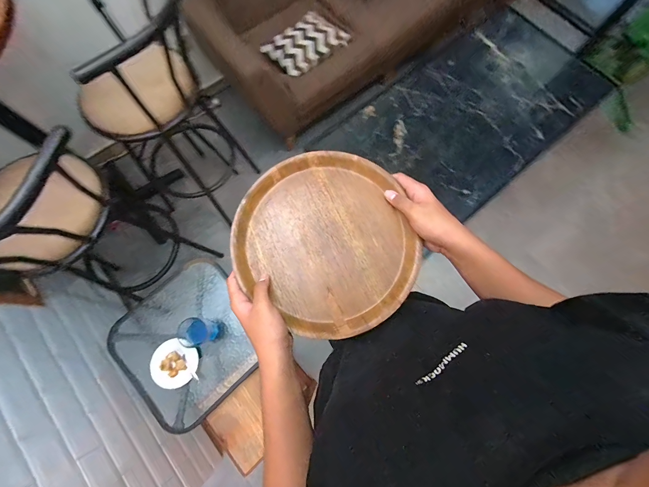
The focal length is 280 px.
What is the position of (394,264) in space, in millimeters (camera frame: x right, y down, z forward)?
(112, 33, 448)

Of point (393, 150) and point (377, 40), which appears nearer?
point (393, 150)

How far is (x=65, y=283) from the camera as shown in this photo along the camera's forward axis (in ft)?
3.565

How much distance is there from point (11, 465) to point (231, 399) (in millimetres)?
490

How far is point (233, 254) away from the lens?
1.458 ft

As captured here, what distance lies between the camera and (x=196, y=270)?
1049mm

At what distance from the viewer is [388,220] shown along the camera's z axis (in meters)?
0.462

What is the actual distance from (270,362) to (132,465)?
0.848 meters

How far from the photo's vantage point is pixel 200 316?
968mm

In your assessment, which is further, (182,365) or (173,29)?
(182,365)

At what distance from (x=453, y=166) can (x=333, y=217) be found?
34.21 inches

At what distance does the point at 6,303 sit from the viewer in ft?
2.708

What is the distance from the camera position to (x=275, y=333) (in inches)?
15.04

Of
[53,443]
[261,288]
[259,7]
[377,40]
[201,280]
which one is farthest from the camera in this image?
[259,7]

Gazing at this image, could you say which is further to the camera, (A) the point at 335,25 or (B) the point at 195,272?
(A) the point at 335,25

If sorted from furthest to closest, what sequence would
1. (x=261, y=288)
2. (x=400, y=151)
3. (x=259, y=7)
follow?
(x=259, y=7), (x=400, y=151), (x=261, y=288)

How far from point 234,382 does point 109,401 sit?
0.399m

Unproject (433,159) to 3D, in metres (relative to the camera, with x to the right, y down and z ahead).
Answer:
(0.437, -0.337, 1.135)

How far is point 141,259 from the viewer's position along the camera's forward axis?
1.466 meters

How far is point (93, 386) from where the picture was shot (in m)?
0.903

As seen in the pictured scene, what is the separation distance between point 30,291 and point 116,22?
3.176 ft

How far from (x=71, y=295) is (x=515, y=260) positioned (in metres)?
2.070

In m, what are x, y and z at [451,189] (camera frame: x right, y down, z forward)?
(0.500, -0.214, 1.113)
